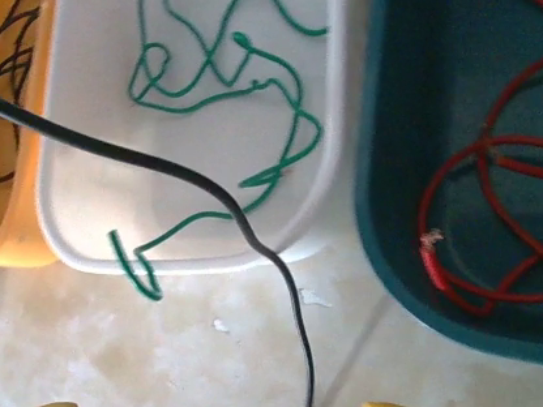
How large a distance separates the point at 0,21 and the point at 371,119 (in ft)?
1.19

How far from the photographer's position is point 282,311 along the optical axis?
0.816 ft

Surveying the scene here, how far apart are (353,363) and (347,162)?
92 millimetres

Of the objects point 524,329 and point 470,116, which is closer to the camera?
point 524,329

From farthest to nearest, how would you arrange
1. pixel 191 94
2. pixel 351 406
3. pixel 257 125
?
pixel 191 94 → pixel 257 125 → pixel 351 406

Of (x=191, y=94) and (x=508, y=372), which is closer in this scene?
(x=508, y=372)

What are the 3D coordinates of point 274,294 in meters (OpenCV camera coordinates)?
(0.001, 0.045, 0.253)

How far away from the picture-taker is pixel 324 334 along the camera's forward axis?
0.777 feet

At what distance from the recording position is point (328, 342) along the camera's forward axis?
23.5cm

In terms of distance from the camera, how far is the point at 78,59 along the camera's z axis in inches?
11.03

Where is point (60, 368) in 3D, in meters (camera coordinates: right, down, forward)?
(-0.133, 0.104, 0.306)

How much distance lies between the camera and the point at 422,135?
0.22 m

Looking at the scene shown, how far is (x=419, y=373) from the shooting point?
0.706ft

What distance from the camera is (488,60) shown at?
228mm

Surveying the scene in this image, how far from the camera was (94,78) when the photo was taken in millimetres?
288

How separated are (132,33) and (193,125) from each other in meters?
0.07

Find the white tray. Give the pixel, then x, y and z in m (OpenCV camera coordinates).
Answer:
(99, 178), at (-0.097, -0.014, 0.283)

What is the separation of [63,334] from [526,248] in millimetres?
262
